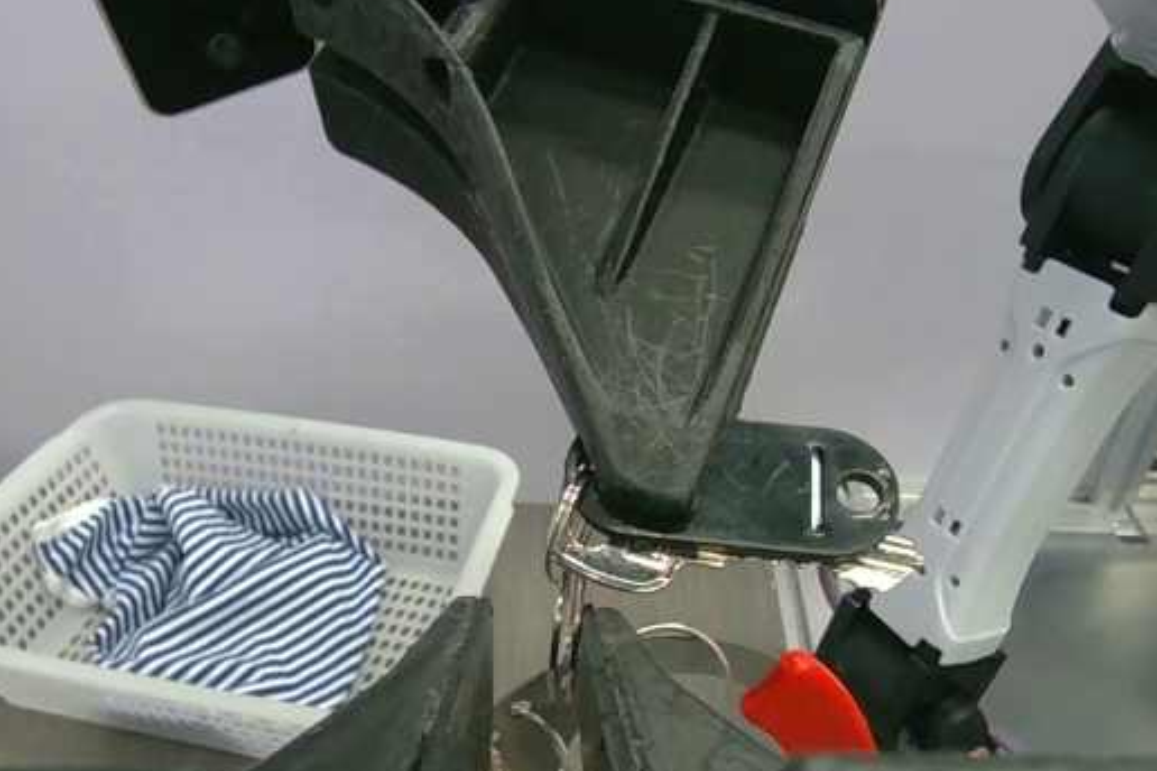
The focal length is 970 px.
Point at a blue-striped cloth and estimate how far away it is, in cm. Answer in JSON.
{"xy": [234, 579], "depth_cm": 66.9}
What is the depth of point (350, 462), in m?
0.73
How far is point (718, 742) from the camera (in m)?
0.09
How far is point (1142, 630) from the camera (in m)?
0.71
